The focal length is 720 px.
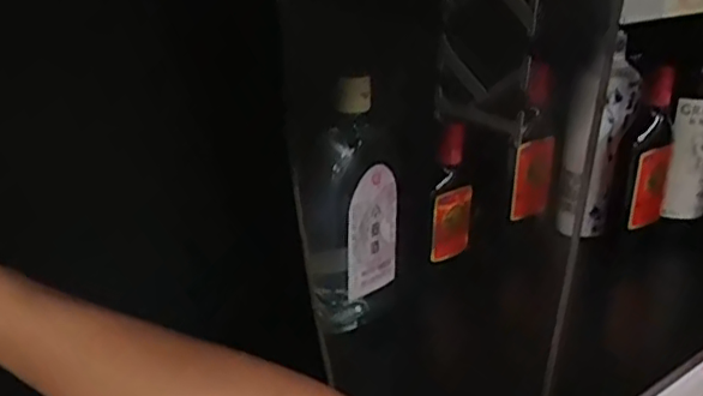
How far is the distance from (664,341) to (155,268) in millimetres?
591

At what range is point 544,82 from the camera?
0.689 meters

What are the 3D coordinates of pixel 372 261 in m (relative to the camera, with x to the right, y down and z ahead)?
(0.018, 0.053, 0.602)

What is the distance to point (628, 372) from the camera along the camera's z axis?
0.922 metres

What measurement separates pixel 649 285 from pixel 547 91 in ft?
0.854

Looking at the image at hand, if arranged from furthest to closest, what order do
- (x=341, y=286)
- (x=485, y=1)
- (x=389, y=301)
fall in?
(x=389, y=301) > (x=341, y=286) > (x=485, y=1)

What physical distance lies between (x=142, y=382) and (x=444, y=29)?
0.730ft

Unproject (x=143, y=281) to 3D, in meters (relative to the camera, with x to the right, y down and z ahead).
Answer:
(-0.214, 0.086, 0.742)

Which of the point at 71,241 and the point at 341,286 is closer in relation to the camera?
the point at 341,286

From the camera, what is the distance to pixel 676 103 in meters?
0.713

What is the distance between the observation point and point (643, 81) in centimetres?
73.1

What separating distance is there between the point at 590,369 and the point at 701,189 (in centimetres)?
28.7

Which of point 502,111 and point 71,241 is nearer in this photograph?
point 502,111

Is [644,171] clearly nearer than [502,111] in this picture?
No

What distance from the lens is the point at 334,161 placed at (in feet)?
1.936

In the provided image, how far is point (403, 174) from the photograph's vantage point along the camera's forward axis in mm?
648

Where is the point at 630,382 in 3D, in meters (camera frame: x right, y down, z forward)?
(0.359, 0.237, 0.926)

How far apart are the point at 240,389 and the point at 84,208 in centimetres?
45.3

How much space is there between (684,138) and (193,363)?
1.981 feet

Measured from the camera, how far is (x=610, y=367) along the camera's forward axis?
92.8 cm

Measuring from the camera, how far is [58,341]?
13.23 inches

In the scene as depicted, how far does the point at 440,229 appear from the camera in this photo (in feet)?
2.255

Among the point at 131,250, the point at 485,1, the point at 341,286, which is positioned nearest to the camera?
the point at 485,1
